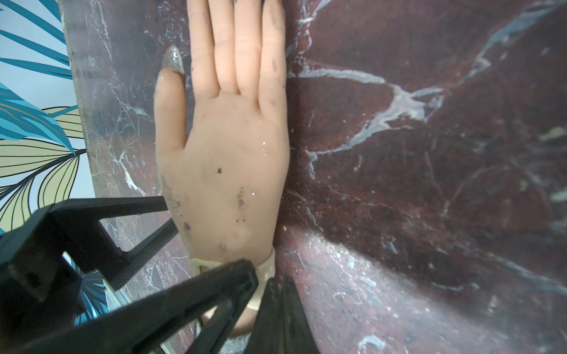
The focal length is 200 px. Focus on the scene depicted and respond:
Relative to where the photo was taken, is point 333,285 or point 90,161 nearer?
point 333,285

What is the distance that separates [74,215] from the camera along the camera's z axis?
121 mm

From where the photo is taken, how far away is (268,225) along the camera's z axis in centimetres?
10.7

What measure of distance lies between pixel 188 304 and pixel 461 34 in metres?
0.131

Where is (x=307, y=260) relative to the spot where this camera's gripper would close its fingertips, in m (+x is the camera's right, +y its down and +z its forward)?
(0.018, 0.001, 0.033)

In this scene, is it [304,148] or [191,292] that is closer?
[191,292]

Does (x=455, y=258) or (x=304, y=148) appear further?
(x=304, y=148)

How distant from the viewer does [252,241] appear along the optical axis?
103 mm

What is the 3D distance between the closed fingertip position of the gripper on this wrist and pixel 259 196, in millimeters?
42

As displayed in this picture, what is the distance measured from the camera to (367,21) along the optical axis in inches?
3.44

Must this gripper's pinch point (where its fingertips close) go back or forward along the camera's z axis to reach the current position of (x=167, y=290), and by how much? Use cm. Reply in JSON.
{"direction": "back", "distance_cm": 2.7}

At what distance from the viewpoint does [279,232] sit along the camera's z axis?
0.452 ft

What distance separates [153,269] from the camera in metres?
0.299

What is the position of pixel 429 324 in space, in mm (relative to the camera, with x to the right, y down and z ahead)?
(71, 66, 93)

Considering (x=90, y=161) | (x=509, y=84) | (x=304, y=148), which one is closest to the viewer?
(x=509, y=84)

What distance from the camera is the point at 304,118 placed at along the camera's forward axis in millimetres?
113

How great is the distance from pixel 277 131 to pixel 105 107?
34.4 cm

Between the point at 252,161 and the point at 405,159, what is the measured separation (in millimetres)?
70

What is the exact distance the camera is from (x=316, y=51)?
4.04 inches

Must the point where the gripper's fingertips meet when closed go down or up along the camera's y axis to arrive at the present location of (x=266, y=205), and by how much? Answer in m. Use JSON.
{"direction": "up", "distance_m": 0.035}

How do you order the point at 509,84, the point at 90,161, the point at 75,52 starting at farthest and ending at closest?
the point at 90,161
the point at 75,52
the point at 509,84

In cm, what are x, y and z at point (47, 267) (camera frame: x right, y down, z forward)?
(-11.3, 4.3, 9.7)

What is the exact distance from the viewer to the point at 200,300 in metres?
0.072

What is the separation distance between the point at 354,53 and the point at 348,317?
13.4 cm

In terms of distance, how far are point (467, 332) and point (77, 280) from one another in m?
0.209

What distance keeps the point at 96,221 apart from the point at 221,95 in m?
0.111

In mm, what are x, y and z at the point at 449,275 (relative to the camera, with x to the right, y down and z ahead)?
(73, 41, 85)
